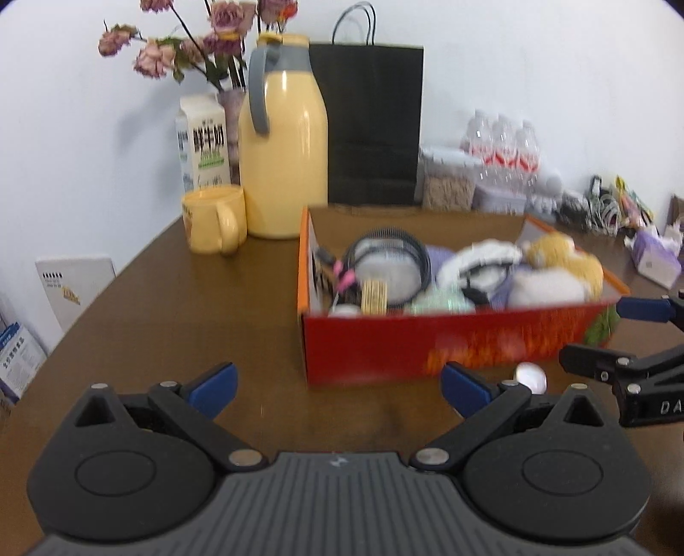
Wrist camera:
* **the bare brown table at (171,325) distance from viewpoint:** 11.5 inches
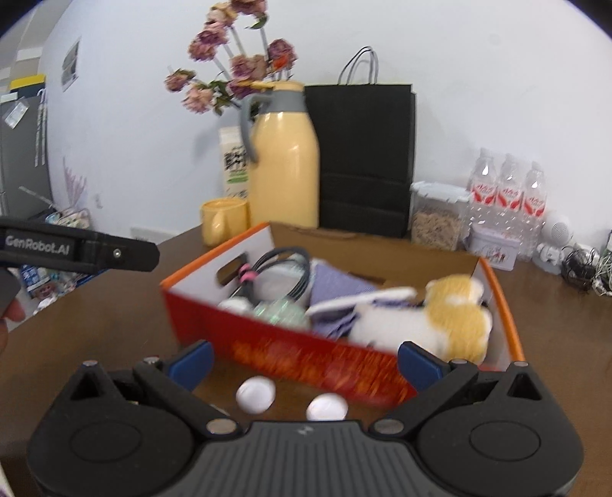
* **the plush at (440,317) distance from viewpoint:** 7.9 inches
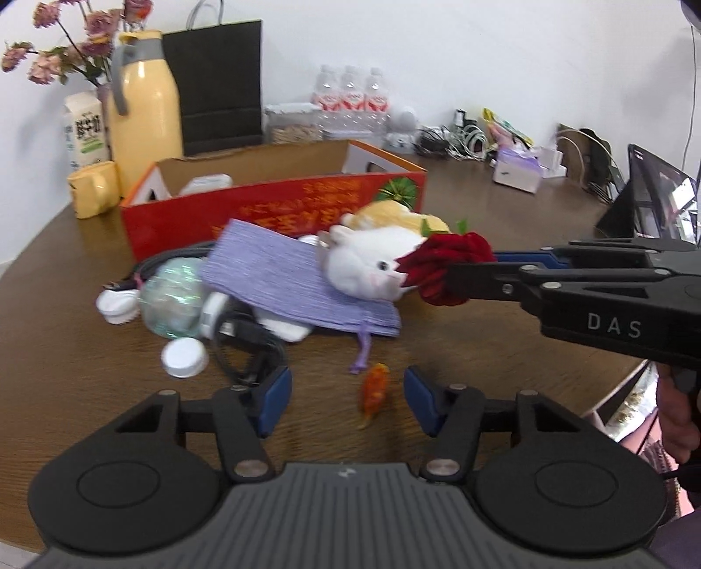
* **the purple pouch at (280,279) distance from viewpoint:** 9.1 inches
